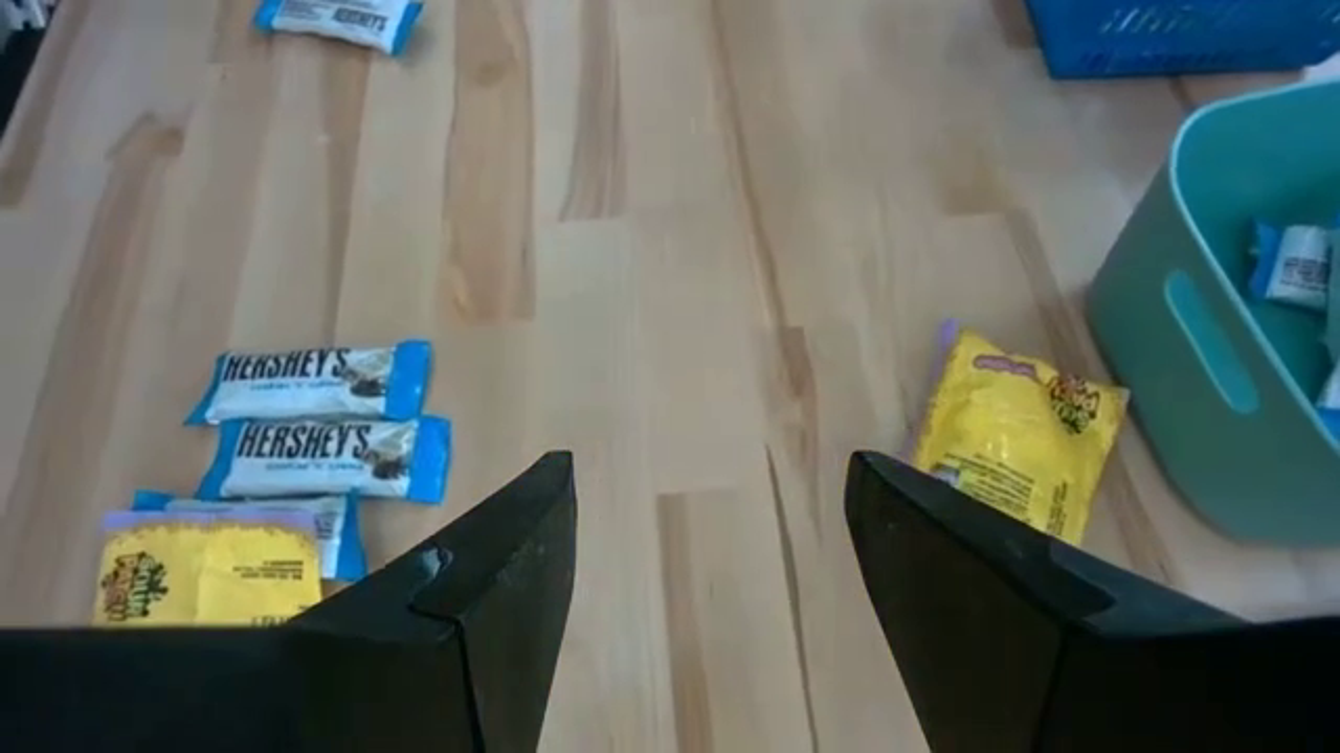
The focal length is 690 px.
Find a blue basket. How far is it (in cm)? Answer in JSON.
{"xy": [1104, 38], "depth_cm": 30.0}
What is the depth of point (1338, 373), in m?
0.244
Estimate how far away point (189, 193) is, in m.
0.325
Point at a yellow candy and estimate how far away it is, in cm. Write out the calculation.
Pixel: (1020, 427)
Edge pixels: (931, 403), (1102, 467)
Size in pixels = √((1102 − 931)² + (467 − 403)²) = 183 px
True size ≈ 6.4 cm
Distance = focal length × true size ÷ size in pixels = 690 × 6.4 ÷ 183 = 24.1 cm
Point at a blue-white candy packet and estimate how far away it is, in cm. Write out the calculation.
Pixel: (281, 459)
Edge pixels: (214, 460), (449, 460)
Size in pixels = 449 − 214 = 235 px
True size ≈ 9.0 cm
Distance = focal length × true size ÷ size in pixels = 690 × 9.0 ÷ 235 = 26.4 cm
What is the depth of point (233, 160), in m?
0.333
